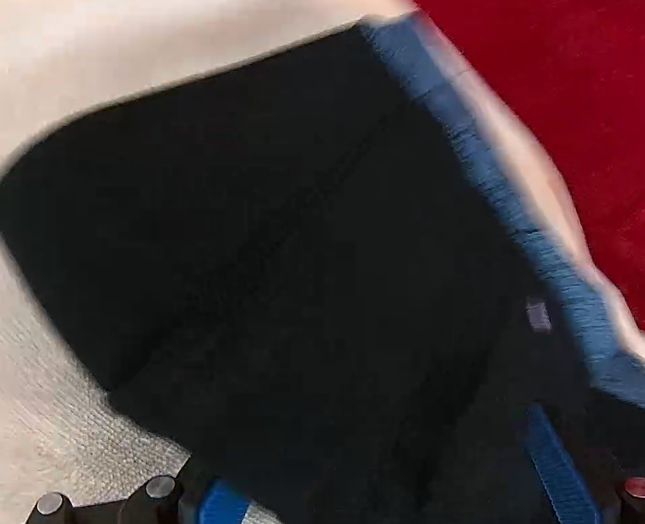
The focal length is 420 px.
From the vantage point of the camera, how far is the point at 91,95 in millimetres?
153

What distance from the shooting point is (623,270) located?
0.238m

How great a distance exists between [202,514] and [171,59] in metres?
0.180

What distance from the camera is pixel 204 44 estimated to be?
7.07 inches

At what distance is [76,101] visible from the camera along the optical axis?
0.493 feet

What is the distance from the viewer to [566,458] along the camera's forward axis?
0.074 metres

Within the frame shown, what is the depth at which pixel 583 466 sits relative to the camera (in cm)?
6.9

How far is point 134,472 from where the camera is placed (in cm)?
12.7

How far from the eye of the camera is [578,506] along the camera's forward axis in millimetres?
63

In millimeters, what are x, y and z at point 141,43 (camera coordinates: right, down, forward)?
(-90, -102, 167)

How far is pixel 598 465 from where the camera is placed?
0.222ft

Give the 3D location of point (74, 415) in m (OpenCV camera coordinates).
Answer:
(-0.091, 0.051, 0.123)

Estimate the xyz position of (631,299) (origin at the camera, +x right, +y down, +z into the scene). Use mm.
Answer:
(223, 25, 244)
